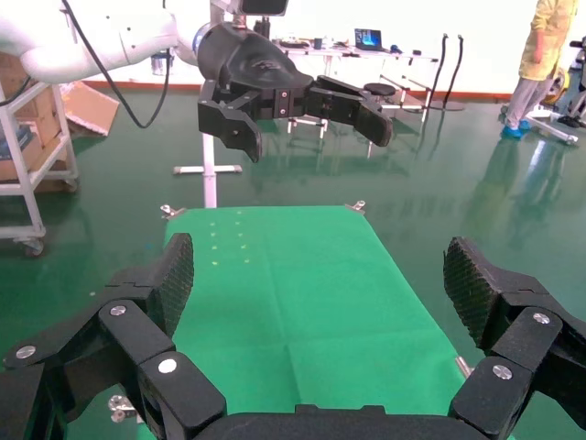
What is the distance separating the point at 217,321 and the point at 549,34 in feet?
11.160

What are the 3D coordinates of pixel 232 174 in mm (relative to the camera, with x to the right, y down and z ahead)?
(-440, -327, 2894)

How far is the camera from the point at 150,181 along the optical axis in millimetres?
2482

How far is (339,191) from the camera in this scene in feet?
8.921

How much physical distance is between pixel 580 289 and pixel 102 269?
226.3 cm

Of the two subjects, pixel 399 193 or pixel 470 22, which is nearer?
pixel 399 193

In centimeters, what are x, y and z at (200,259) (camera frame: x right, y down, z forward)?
(-22.8, 9.9, 99.0)

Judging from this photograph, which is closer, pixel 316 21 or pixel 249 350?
pixel 249 350

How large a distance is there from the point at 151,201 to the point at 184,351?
168.5 cm

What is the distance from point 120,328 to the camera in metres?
0.094

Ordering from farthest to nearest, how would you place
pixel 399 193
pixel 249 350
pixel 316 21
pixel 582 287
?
pixel 316 21 > pixel 399 193 > pixel 582 287 > pixel 249 350

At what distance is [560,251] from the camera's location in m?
2.196

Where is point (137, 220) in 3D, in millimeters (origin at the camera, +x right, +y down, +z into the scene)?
(-816, 3, 2100)

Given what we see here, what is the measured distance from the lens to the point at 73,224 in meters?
2.044

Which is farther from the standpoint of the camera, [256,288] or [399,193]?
[399,193]

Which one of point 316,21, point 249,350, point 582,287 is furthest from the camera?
point 316,21

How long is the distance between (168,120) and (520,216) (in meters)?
2.801

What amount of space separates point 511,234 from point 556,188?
0.834 m

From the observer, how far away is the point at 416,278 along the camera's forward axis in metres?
1.968

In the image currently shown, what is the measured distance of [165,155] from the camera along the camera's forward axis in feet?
9.276

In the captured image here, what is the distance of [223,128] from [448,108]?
454.0 cm

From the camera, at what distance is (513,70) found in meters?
4.428

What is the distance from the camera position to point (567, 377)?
0.093 meters
